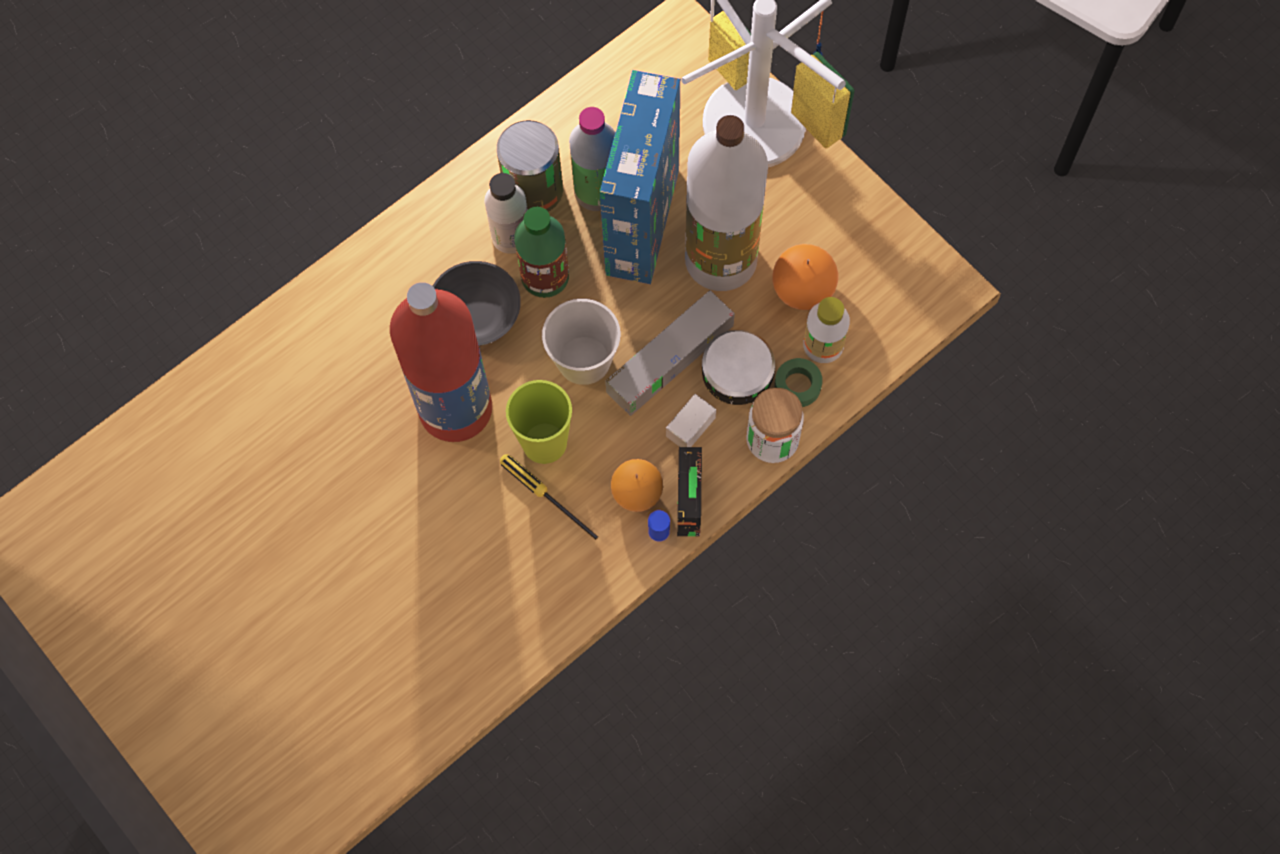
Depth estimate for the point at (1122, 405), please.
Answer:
3.06 metres
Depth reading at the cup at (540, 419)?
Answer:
2.05 metres
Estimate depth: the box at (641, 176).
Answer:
1.94 metres
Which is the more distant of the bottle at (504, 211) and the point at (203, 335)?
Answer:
The point at (203, 335)
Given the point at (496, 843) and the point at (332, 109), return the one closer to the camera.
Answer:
The point at (496, 843)
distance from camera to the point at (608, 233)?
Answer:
2.03 metres
